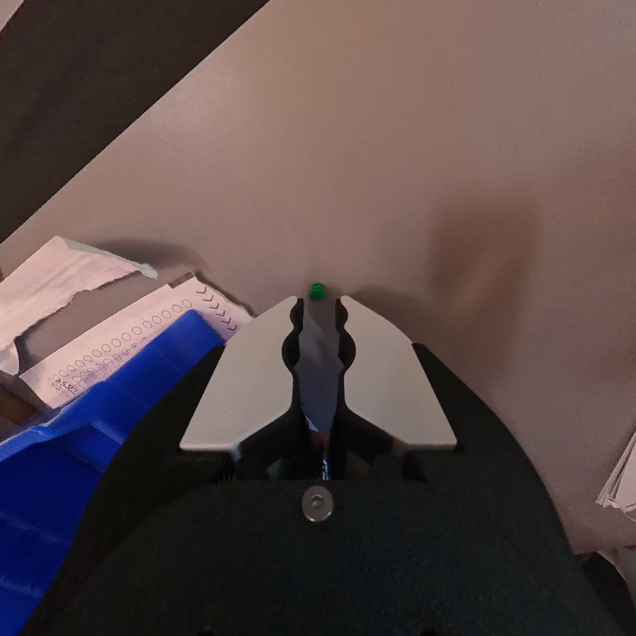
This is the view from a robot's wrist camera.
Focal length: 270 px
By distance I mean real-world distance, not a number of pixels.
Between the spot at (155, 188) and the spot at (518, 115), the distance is 0.179 m.
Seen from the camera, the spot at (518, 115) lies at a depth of 0.122 m.
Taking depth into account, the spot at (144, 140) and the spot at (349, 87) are 0.101 m apart.
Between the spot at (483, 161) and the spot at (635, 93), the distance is 0.064 m.
